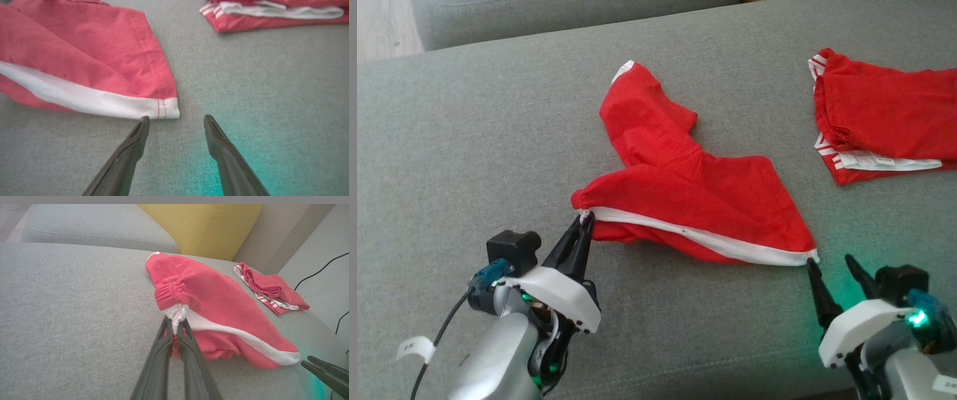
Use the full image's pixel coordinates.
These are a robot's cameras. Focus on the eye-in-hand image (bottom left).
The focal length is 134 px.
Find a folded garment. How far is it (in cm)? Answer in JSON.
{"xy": [269, 288], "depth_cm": 32.4}
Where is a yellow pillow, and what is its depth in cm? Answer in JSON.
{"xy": [201, 225], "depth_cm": 56.0}
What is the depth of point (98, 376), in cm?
12.2
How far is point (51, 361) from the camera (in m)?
0.12
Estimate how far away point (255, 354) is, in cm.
15.5
